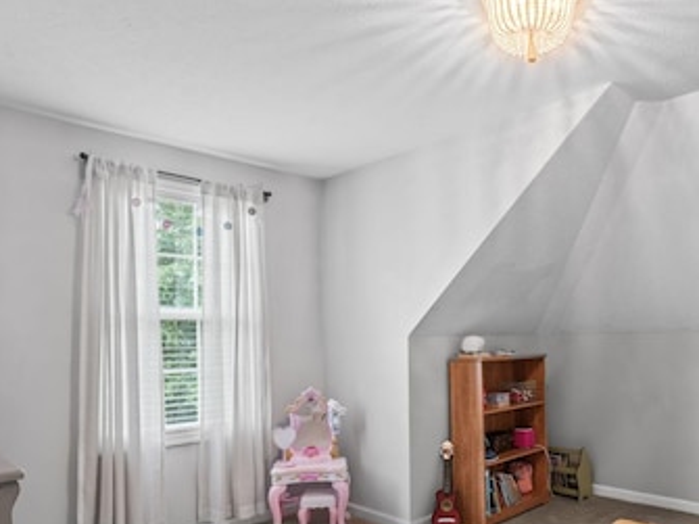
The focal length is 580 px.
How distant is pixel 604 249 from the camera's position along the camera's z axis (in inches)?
133

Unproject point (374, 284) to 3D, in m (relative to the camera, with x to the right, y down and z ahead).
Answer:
(0.18, 0.15, 3.67)

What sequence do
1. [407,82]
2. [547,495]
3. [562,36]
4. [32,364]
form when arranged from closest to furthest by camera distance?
[562,36]
[407,82]
[32,364]
[547,495]

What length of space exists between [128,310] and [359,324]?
1288 mm

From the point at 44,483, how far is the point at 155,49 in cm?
207

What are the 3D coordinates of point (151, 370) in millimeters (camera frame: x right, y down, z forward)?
(-1016, 597, 3325)

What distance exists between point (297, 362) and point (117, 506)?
1.28 m

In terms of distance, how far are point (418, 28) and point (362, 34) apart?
0.66ft

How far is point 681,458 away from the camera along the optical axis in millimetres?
3331

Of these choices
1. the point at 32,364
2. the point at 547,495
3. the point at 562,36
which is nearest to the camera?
the point at 562,36

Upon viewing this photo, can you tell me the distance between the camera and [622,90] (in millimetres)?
2475

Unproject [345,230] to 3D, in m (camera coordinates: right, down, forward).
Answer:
(0.01, -0.19, 3.93)

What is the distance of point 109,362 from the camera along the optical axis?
3.18 meters

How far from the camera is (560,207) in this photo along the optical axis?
3116 millimetres

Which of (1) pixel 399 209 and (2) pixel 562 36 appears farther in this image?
(1) pixel 399 209

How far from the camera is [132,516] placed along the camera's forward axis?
315 centimetres

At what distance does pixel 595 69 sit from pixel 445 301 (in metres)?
1.50

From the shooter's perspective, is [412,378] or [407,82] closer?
[407,82]

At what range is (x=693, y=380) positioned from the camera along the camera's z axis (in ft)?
11.0

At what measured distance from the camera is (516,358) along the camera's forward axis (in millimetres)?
3573

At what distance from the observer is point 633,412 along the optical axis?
11.9ft

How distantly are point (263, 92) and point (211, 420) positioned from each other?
1856mm

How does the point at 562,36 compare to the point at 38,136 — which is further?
the point at 38,136
